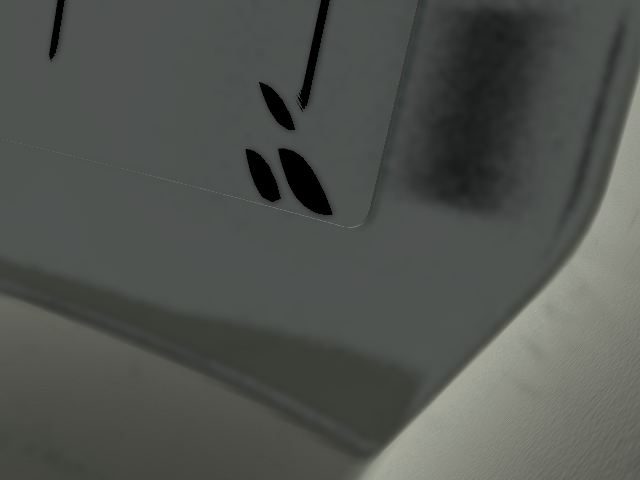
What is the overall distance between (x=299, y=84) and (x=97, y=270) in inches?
4.55

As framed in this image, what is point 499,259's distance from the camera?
0.140 metres

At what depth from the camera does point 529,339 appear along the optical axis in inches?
3.42

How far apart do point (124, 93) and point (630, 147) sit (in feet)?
0.603

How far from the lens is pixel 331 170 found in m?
0.176

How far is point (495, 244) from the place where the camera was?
0.141 m

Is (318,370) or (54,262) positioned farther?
(54,262)

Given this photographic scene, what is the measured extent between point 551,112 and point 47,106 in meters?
0.199

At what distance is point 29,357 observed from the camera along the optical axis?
179mm

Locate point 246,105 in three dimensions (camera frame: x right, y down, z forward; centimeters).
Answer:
(-2.7, -4.9, 19.3)

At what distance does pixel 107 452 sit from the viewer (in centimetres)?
13.6

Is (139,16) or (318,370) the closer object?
(318,370)

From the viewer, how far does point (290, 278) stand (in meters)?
0.184

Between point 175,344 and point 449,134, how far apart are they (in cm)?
13.0

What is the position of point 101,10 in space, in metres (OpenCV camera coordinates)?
(-0.089, -0.094, 0.217)

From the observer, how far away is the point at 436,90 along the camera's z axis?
155mm

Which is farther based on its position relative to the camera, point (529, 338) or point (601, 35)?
point (601, 35)

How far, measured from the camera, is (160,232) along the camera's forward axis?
0.210 meters

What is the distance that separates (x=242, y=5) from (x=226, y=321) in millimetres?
116

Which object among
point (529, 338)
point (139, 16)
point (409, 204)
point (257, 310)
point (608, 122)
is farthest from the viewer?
point (139, 16)

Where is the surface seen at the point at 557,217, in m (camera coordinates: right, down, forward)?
(0.058, -0.006, 0.130)

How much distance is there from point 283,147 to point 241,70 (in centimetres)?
3.4

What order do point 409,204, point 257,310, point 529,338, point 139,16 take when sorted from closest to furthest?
point 529,338, point 409,204, point 257,310, point 139,16
